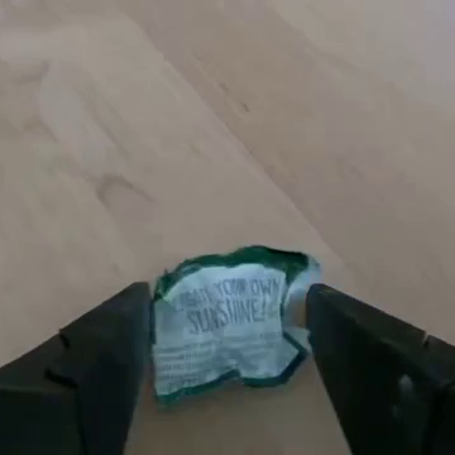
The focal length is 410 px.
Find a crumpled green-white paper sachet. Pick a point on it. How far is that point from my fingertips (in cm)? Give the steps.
Where the fingertips would meet: pixel (224, 299), depth ~ 10.9 cm
Crumpled green-white paper sachet: pixel (229, 321), depth ~ 9.1 cm
Forward = object depth - fingertip depth = 9.1 - 10.9 = -1.8 cm
Right of the fingertips ~ -0.1 cm
Down from the fingertips ~ 0.2 cm
Total distance = sqrt(forward**2 + right**2 + down**2) = sqrt((-1.8)**2 + (-0.1)**2 + 0.2**2) = 1.8 cm
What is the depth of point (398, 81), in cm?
12.7
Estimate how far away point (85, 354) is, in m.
0.067
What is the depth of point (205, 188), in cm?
11.2
